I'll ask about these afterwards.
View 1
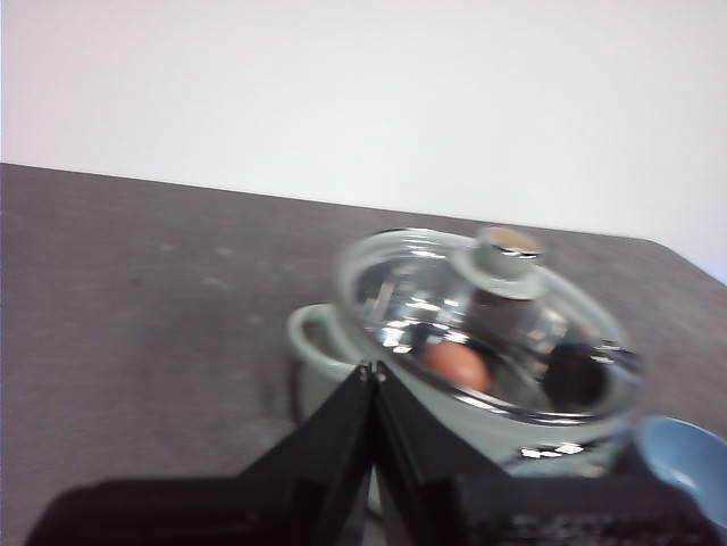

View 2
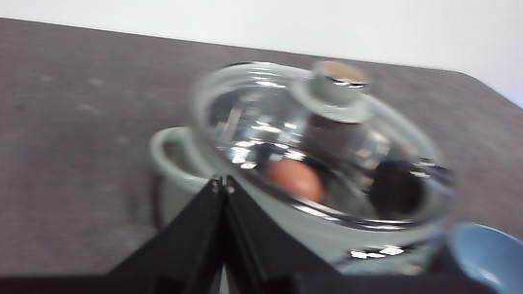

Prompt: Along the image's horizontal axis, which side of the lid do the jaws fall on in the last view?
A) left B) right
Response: A)

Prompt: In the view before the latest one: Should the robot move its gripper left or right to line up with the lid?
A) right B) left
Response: A)

